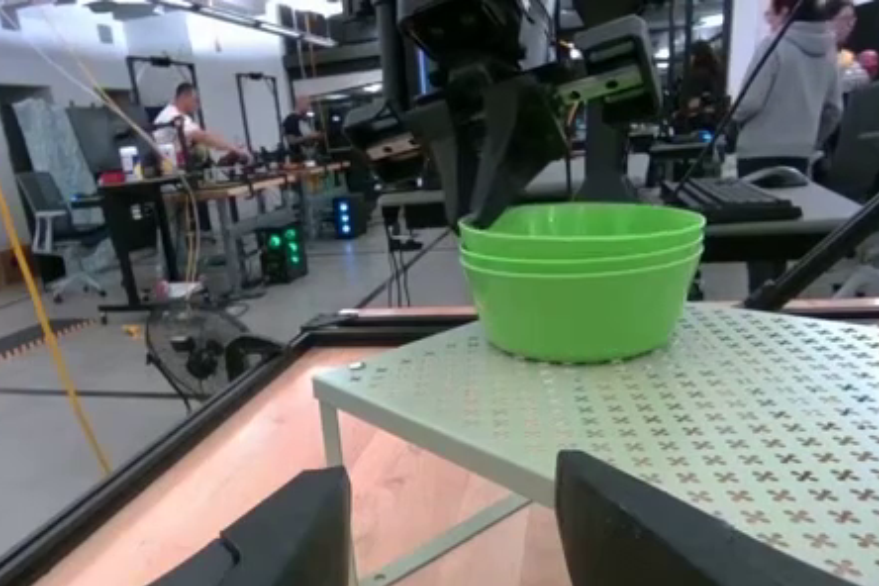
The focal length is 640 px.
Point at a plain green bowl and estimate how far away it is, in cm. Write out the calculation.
Location: (561, 317)
Endpoints: (480, 315), (681, 306)
Span in the image = sqrt((681 - 480)**2 + (315 - 306)**2) = 201 px
Physical span ~ 9.3 cm
Depth = focal length * physical span / span in the image = 640 * 9.3 / 201 = 29.6 cm
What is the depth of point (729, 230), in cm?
94.7
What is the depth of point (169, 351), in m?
2.545
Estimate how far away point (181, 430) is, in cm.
55.1
